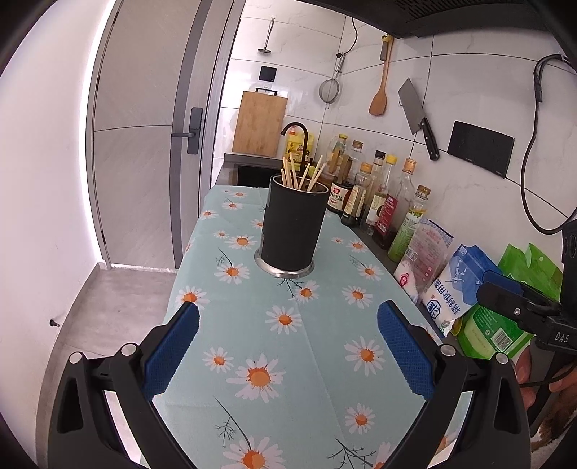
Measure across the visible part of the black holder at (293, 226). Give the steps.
True size ≈ 9.9 cm
Opposite edges: (263, 222), (318, 233)
Size in the image = √((318 − 263)² + (233 − 222)²) = 56 px
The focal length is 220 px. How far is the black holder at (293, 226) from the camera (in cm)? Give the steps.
Depth = focal length × true size ÷ size in the image = 220 × 9.9 ÷ 56 = 38.9 cm
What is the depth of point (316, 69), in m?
0.991
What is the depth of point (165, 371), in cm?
6.8
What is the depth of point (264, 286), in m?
0.369
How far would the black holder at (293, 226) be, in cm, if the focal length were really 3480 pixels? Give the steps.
Depth = focal length × true size ÷ size in the image = 3480 × 9.9 ÷ 56 = 615.2 cm
